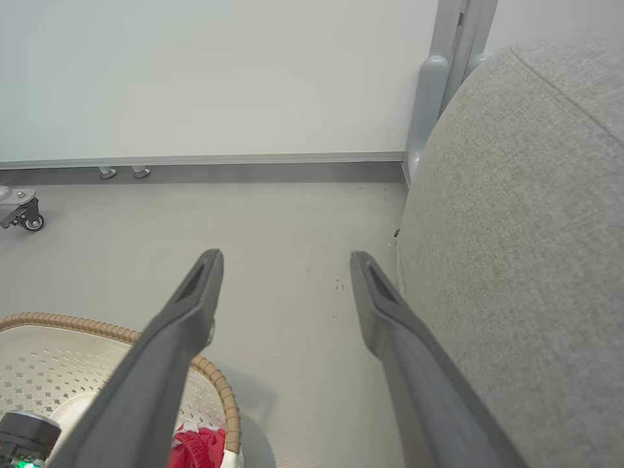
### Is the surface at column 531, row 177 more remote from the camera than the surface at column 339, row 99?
no

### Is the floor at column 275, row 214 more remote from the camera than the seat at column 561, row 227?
yes

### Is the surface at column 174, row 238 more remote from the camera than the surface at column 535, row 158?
yes

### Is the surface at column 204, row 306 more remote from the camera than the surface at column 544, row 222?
no

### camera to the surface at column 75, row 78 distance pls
Its depth is about 0.50 m.

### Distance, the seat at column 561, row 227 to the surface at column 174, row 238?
roughly 0.55 m

